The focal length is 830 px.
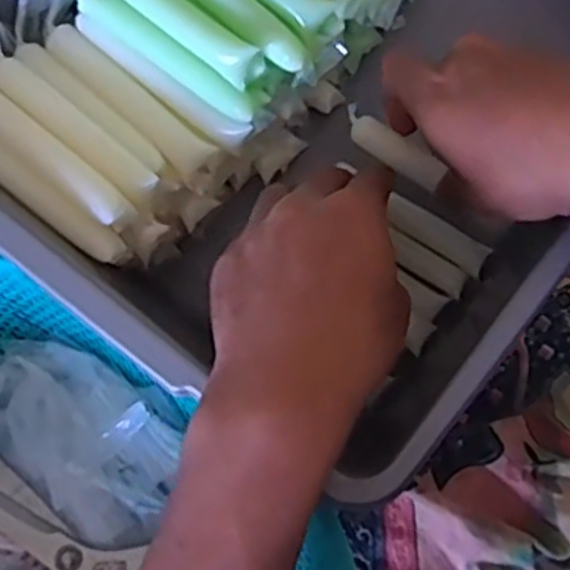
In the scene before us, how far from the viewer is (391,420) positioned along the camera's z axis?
0.46m

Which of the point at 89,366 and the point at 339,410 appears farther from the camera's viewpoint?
the point at 89,366

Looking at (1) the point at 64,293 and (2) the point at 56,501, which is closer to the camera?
(1) the point at 64,293

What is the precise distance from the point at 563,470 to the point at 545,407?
0.119 ft

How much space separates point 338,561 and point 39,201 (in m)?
0.21

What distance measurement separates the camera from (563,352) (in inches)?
18.33

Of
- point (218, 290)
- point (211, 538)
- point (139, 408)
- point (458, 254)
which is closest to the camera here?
point (211, 538)

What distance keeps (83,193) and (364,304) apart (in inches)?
5.59

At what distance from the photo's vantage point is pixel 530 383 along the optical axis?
46.6 cm

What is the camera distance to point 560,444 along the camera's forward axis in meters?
0.45

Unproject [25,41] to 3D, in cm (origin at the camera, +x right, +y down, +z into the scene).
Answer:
(-13.0, -12.3, 43.0)

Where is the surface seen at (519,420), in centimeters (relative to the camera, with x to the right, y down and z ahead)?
(13.2, 7.6, 46.1)

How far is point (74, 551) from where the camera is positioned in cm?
44.0

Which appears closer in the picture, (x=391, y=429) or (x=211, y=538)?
(x=211, y=538)

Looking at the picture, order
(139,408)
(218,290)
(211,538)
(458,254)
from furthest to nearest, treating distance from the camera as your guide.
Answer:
(458,254) > (139,408) > (218,290) > (211,538)

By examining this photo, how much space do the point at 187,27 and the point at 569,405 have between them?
29.0 centimetres

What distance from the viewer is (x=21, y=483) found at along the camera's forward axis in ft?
1.49

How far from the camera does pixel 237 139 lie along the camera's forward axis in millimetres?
413

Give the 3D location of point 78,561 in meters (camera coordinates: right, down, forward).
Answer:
(-0.105, 0.141, 0.439)

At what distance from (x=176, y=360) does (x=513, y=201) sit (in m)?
0.16

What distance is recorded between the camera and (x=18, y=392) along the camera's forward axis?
1.480ft

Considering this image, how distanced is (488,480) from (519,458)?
0.069ft

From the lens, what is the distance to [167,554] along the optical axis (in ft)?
0.98
